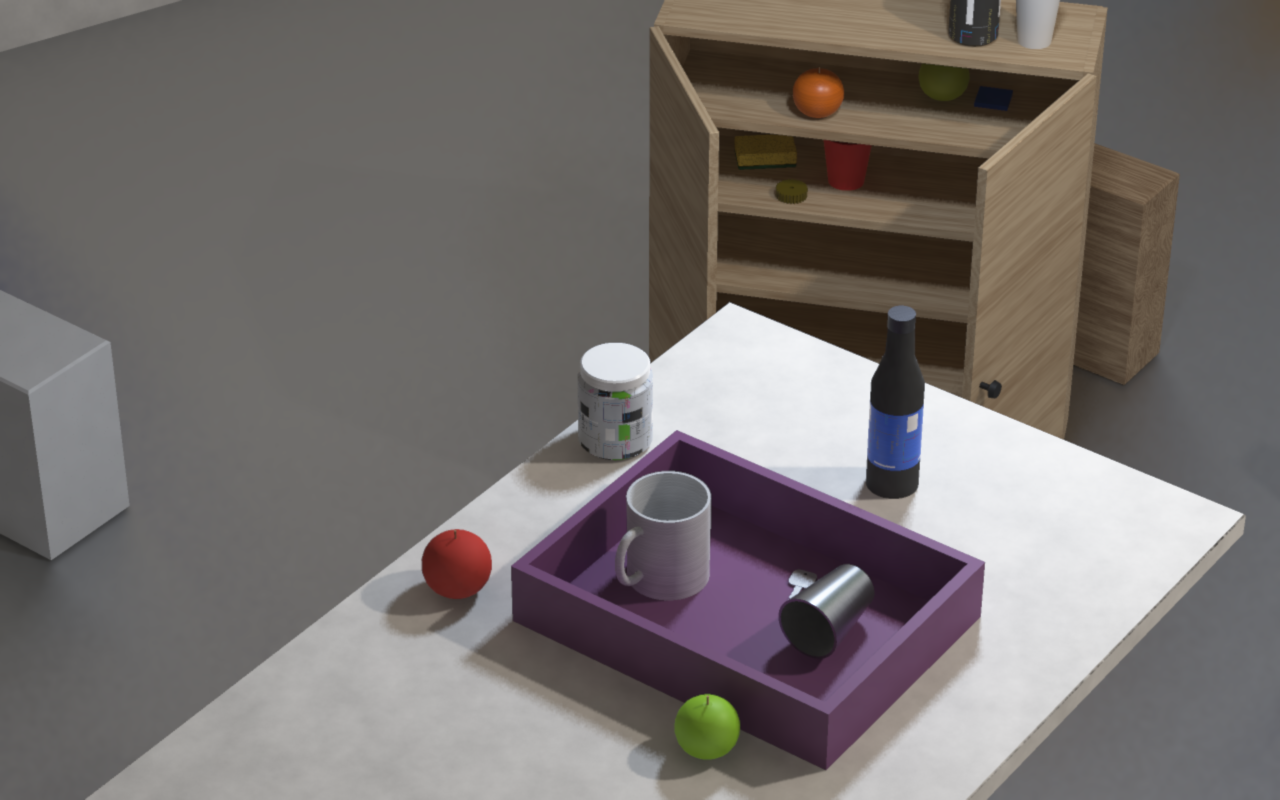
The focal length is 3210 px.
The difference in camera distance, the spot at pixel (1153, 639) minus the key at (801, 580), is 1.32 m.
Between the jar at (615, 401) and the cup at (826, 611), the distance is 0.41 m.
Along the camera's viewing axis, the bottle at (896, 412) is 3.53 m out.
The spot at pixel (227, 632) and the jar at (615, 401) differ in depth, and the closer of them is the jar at (615, 401).
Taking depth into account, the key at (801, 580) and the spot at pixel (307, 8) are 3.16 m apart.
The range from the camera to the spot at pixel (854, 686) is 3.22 m.
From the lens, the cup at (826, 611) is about 3.33 m away.
